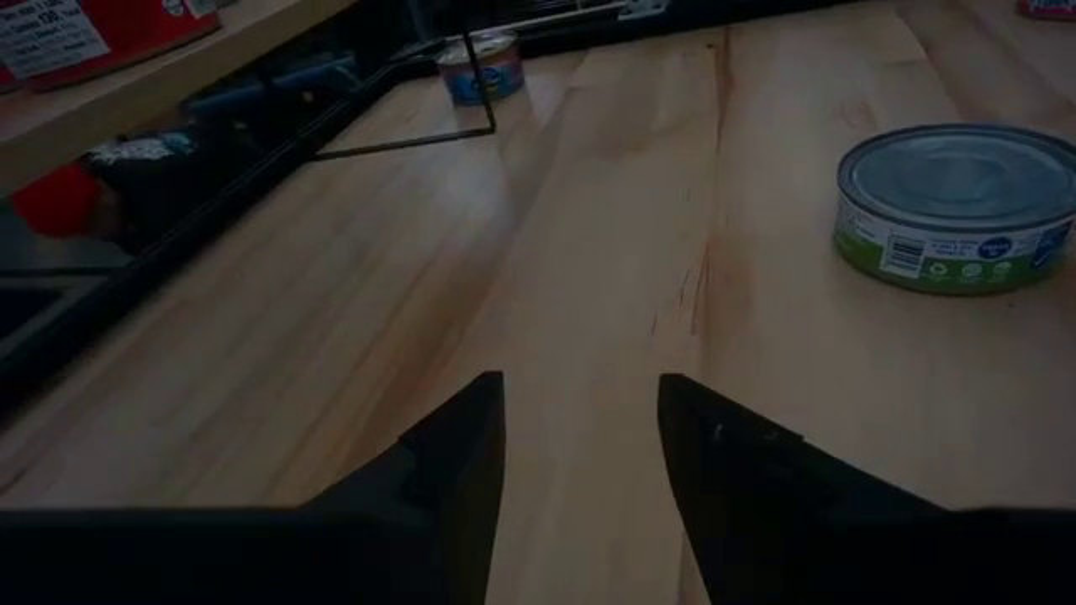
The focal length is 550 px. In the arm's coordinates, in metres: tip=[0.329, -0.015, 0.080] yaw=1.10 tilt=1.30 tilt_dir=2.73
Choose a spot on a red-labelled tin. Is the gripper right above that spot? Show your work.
Red-labelled tin: at (69, 39)
Where the gripper would land: (634, 601)
Offset right in the image: about -0.172 m
Offset up in the image: about 0.142 m
Image right, in the arm's axes = (cos(yaw), sin(yaw)) = (cos(1.10), sin(1.10)) = (0.454, 0.891)
Image up, in the arm's axes = (-sin(yaw), cos(yaw)) = (-0.891, 0.454)
Move = offset right * image right + offset up * image up = -0.172 * (0.454, 0.891) + 0.142 * (-0.891, 0.454) = (-0.205, -0.089) m
Target = tip + move = (0.329, -0.015) + (-0.205, -0.089) = (0.124, -0.104) m
Distance to move = sqrt((-0.205)^2 + (-0.089)^2) = 0.223 m
Lined up (within 0.02 m)? 0.223 >= 0.02, so no
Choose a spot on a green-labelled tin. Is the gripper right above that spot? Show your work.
Green-labelled tin: at (959, 192)
Where the gripper would land: (634, 601)
Offset right in the image: about 0.148 m
Offset up in the image: about 0.119 m
Image right, in the arm's axes = (cos(yaw), sin(yaw)) = (cos(1.10), sin(1.10)) = (0.454, 0.891)
Image up, in the arm's axes = (-sin(yaw), cos(yaw)) = (-0.891, 0.454)
Move = offset right * image right + offset up * image up = 0.148 * (0.454, 0.891) + 0.119 * (-0.891, 0.454) = (-0.039, 0.186) m
Target = tip + move = (0.329, -0.015) + (-0.039, 0.186) = (0.290, 0.171) m
Distance to move = sqrt((-0.039)^2 + 0.186^2) = 0.190 m
Lined up (within 0.02 m)? 0.190 >= 0.02, so no
